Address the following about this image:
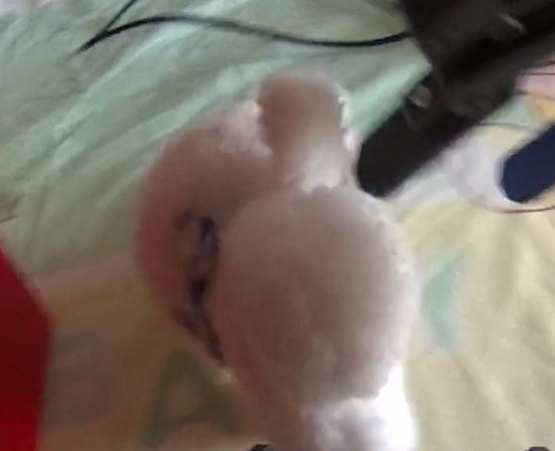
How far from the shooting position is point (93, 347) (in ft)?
0.674

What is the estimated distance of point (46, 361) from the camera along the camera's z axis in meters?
0.203

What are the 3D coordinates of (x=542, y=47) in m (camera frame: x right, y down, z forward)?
(0.045, -0.033, 0.095)

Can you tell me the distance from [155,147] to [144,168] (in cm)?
1.4

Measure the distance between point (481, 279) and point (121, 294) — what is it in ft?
0.434

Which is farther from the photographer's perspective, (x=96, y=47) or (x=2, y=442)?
(x=96, y=47)

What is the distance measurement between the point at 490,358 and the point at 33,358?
156mm

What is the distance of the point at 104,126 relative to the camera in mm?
292

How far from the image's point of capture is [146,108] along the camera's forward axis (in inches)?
11.64

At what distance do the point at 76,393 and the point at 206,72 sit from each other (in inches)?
7.10

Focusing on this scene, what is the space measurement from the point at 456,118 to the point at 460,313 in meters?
0.094

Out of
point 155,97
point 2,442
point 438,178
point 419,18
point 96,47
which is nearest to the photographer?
point 419,18

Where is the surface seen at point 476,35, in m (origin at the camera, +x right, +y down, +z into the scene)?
(0.030, -0.032, 0.089)

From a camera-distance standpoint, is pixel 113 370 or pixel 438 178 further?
pixel 438 178

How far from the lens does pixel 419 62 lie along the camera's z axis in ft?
0.955

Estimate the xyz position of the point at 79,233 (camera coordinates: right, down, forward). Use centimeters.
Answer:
(-8.5, 0.1, 24.4)

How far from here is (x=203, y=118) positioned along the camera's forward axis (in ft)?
0.926

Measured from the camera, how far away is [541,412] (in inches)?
6.40

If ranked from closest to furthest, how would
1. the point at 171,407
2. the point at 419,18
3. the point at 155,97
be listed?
the point at 419,18 < the point at 171,407 < the point at 155,97

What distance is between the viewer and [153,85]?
30.9 cm

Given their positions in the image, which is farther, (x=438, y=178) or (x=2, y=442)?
(x=438, y=178)

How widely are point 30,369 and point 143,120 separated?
0.462 ft

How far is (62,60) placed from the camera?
1.152 ft
